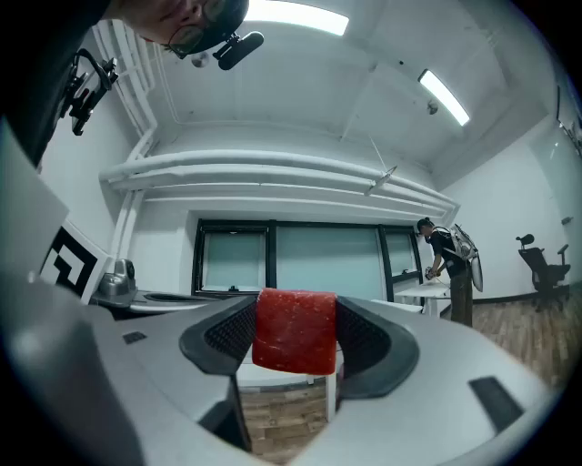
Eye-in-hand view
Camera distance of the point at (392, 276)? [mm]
1872

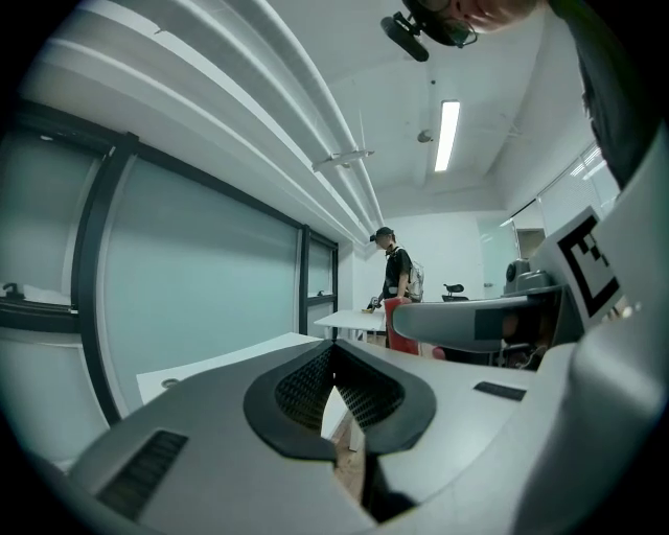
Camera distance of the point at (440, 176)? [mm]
2964

